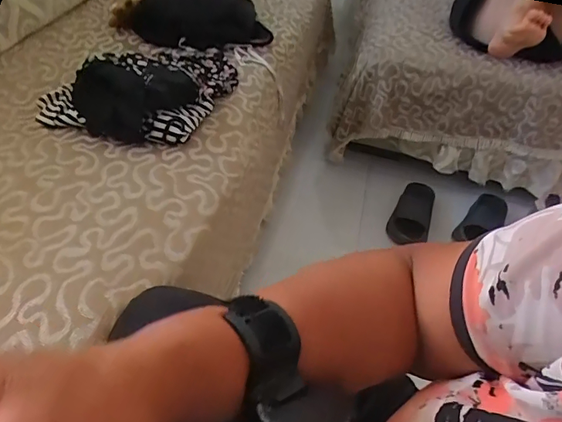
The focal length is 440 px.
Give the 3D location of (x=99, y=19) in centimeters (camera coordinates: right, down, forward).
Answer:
(-40.7, -42.9, 99.0)

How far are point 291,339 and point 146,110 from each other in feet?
1.82

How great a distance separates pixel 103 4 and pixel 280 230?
880 mm

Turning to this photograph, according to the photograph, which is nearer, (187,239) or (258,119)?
(187,239)

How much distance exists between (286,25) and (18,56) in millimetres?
569

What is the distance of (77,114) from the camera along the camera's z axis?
0.72 metres

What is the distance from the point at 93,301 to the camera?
0.51m

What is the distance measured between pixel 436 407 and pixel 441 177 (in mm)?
984

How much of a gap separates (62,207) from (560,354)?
581 millimetres

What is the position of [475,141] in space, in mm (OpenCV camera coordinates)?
(466, -165, 1046)

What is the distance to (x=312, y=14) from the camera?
1142 mm

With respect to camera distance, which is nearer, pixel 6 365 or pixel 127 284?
pixel 6 365

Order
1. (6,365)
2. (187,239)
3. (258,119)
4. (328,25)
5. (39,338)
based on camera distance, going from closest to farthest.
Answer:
(6,365)
(39,338)
(187,239)
(258,119)
(328,25)

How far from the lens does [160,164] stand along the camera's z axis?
69.1cm

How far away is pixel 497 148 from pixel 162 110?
30.87 inches

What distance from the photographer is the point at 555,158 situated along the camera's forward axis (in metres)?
1.04

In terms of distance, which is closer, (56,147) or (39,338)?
(39,338)

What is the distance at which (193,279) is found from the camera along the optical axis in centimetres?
60.8

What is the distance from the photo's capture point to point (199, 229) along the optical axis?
63.0 cm

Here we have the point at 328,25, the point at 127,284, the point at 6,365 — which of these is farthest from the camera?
the point at 328,25

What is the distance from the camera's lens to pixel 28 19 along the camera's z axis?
0.91 meters

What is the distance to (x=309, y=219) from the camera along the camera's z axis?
151.5cm

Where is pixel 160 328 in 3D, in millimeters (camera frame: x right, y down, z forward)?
(-57, 55, 209)
